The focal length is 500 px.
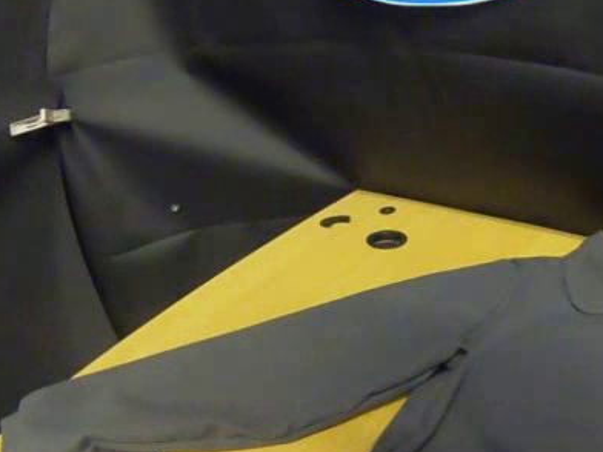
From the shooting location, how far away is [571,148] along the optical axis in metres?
0.517

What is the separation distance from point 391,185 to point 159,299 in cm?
48.1

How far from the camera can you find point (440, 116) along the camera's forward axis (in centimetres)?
60.9

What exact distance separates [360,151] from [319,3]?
0.863ft

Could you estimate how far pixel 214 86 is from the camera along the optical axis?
80.4cm

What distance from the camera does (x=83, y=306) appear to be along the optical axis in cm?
83.8

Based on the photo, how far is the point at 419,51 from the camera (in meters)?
0.565

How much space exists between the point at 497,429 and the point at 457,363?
0.086m

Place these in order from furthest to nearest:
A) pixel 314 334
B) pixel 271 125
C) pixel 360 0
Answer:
pixel 271 125 → pixel 360 0 → pixel 314 334

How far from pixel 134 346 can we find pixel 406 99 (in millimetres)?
476

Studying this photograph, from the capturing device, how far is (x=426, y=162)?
0.680 metres

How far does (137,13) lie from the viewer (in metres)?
0.755

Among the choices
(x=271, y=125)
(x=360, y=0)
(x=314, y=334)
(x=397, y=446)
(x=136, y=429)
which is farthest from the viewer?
(x=271, y=125)

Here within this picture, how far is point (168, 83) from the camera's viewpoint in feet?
2.643

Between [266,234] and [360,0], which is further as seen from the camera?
[266,234]

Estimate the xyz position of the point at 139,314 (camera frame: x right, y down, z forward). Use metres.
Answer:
(-0.315, 0.169, 0.886)

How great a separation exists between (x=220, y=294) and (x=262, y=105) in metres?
0.358

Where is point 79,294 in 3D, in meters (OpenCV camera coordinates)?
(-0.416, 0.116, 0.833)

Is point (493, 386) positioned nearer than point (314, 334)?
Yes

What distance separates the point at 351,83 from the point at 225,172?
0.968ft

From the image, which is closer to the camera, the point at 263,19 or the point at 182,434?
the point at 182,434

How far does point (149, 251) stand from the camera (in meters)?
0.874

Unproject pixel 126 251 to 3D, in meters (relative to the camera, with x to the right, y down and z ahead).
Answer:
(-0.323, 0.039, 0.863)
